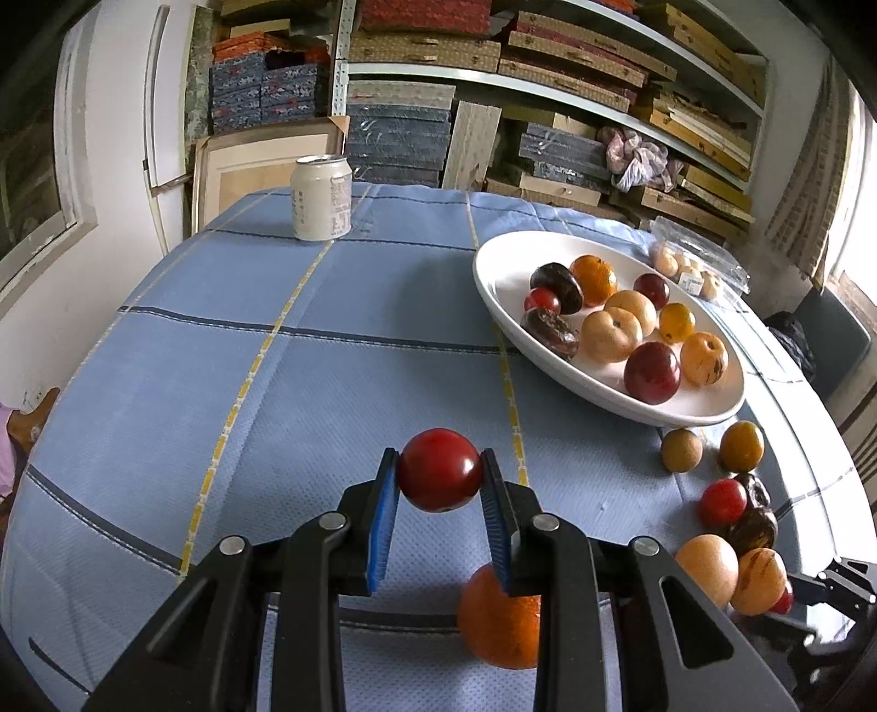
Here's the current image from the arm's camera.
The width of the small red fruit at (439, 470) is 0.029 m.
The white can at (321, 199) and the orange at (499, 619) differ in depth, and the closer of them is the orange.
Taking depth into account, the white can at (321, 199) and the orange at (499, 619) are 0.342 m apart.
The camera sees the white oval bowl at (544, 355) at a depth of 0.174 m.
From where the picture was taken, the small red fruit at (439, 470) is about 0.105 m away.
